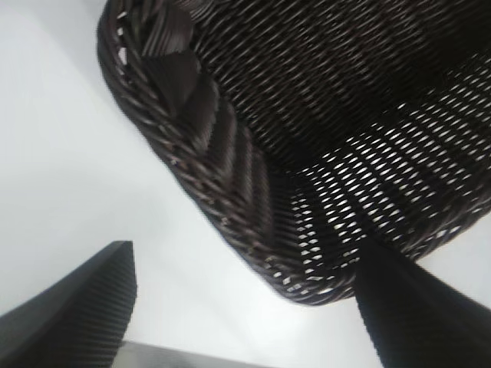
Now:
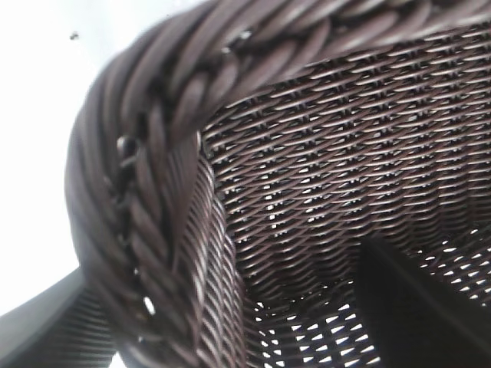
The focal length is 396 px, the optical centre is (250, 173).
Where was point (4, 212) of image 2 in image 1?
[103, 148]
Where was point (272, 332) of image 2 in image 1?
[296, 184]
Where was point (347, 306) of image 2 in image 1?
[352, 155]
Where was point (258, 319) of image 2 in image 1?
[286, 180]
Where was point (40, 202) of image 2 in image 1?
[120, 136]
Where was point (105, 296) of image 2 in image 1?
on the gripper
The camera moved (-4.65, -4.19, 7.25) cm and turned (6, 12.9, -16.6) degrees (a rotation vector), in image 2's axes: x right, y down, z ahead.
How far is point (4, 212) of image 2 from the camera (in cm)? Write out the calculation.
In image 1: (103, 148)
Lens distortion: small
Without the rotation = (103, 148) rotated by (-6, -12.9, 16.6) degrees = (2, 129)
Shift in y = 129 - 212 = -83 px
Pixels from centre = 129 - 173 = -44 px
Depth = (focal length * move down - pixels from centre * move ahead) / shift = (396 * (-4.19) - (-44) * 7.25) / (-83) = (-1659.24 - (-319)) / (-83) = -1340.24 / (-83) = 16.1 cm
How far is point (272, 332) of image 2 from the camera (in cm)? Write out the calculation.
In image 1: (296, 184)
Lens distortion: small
Without the rotation = (296, 184) rotated by (-6, -12.9, 16.6) degrees = (196, 225)
Shift in y = 225 - 332 = -107 px
Pixels from centre = 225 - 173 = 52 px
Depth = (focal length * move down - pixels from centre * move ahead) / shift = (396 * (-4.19) - 52 * 7.25) / (-107) = (-1659.24 - 377) / (-107) = -2036.24 / (-107) = 19.0 cm
